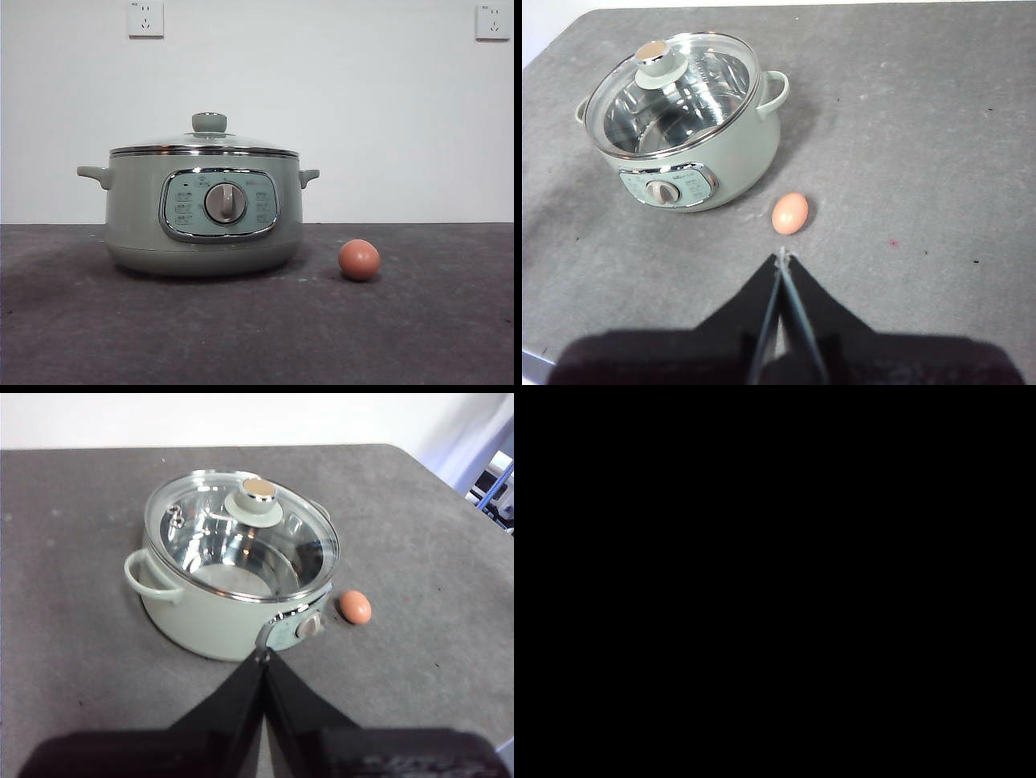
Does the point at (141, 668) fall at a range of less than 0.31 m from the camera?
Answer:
no
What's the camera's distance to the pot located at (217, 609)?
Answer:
0.370 m
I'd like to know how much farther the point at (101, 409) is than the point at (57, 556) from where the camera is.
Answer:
0.169 m
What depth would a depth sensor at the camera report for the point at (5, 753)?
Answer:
0.341 m
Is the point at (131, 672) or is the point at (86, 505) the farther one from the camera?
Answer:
the point at (86, 505)
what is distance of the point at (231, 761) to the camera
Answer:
0.075 m
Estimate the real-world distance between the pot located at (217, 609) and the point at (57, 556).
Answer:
0.291 m
